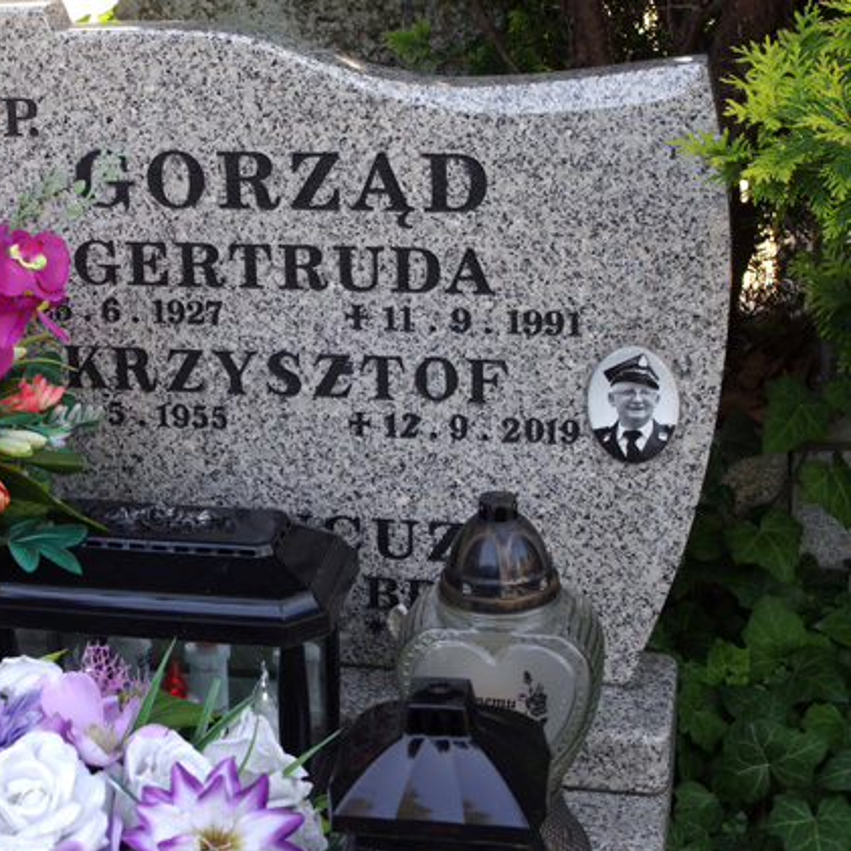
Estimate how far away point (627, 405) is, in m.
1.98
